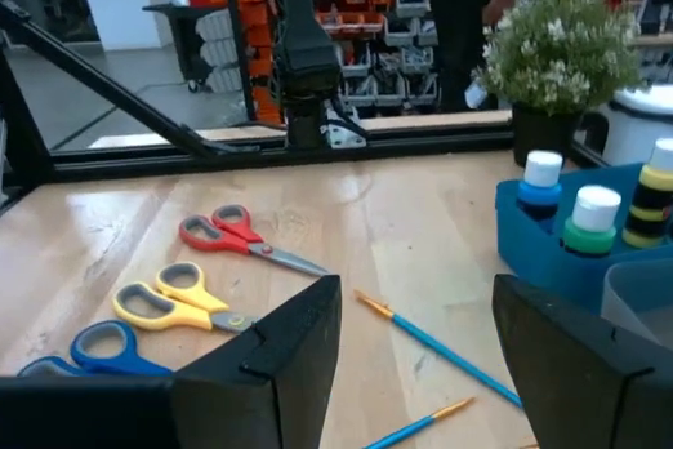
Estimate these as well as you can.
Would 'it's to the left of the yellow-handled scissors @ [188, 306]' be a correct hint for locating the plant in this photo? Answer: no
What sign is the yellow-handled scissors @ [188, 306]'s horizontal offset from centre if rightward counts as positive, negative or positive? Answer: negative
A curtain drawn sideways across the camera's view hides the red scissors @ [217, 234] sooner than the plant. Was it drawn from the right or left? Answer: left
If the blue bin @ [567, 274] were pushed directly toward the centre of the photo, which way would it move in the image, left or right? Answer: left
